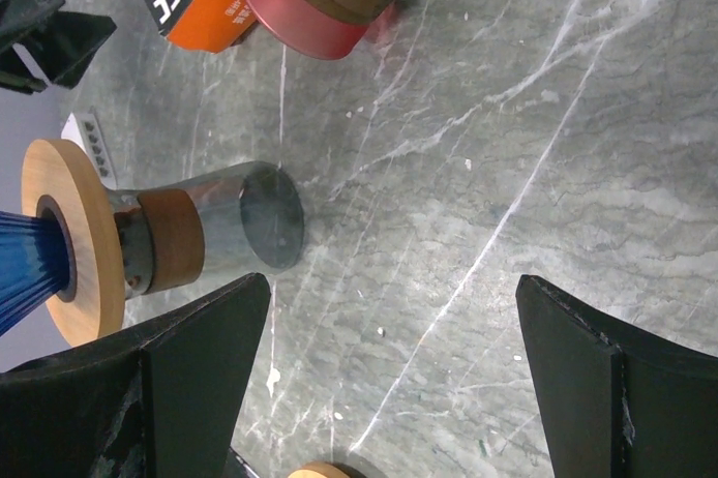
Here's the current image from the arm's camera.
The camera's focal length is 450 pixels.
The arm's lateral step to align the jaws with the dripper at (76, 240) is 16 centimeters left.
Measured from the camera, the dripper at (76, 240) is 22 centimeters away.
